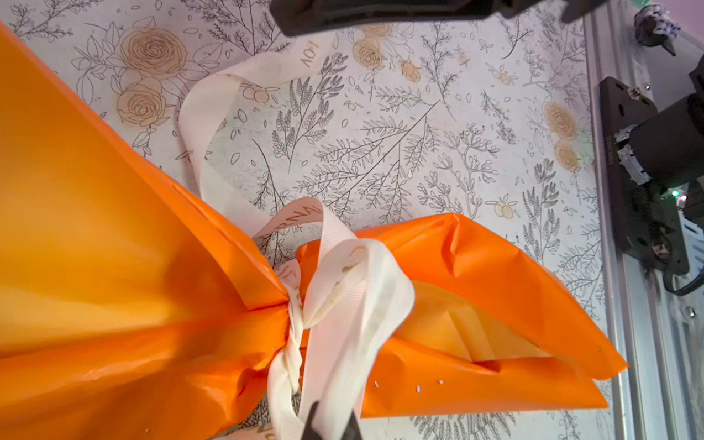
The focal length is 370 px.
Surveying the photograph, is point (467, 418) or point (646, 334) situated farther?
point (646, 334)

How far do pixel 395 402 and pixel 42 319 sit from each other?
0.420ft

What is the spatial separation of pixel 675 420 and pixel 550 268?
12.9cm

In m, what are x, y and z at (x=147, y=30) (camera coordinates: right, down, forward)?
(-0.136, -0.118, 0.235)

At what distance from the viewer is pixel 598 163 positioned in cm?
36.4

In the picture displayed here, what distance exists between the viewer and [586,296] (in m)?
0.29

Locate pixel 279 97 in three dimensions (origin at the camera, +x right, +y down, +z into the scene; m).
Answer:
(-0.051, -0.081, 0.255)

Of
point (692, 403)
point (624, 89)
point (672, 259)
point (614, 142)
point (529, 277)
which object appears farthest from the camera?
point (624, 89)

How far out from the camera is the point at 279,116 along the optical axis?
0.819ft

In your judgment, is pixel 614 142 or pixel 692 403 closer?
pixel 692 403

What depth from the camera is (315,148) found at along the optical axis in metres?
0.25

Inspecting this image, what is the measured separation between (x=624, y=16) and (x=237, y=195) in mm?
564

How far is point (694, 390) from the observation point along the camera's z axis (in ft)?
0.97

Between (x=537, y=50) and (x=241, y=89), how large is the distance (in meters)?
0.33

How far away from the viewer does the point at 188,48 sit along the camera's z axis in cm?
24.2

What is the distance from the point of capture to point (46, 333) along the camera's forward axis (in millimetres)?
105

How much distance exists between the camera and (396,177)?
0.879 ft
